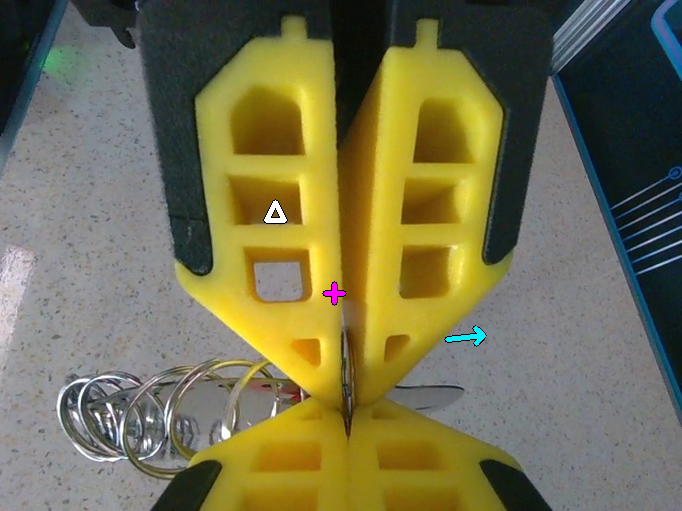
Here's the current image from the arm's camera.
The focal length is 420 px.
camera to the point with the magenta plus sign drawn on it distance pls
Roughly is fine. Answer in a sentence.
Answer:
Measured from the camera, the point with the magenta plus sign drawn on it is 7 cm away.
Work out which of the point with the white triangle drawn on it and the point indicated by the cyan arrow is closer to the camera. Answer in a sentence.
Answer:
Depth-wise, of the point with the white triangle drawn on it and the point indicated by the cyan arrow, the nearer is the point with the white triangle drawn on it.
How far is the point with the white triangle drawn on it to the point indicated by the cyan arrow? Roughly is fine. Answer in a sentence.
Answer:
As the crow flies, the point with the white triangle drawn on it to the point indicated by the cyan arrow is 40 cm.
